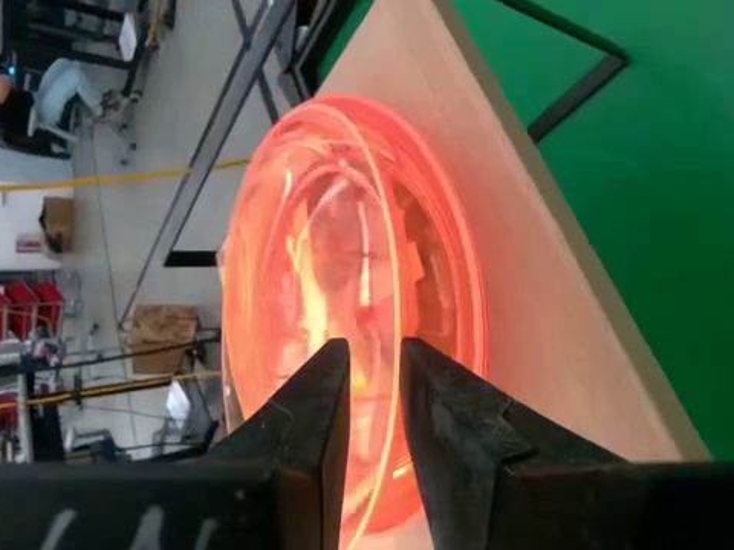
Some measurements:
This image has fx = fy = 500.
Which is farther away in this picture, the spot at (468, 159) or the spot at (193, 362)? the spot at (193, 362)
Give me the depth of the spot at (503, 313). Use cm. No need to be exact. about 13 cm
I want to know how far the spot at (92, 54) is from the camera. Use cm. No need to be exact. about 361 cm
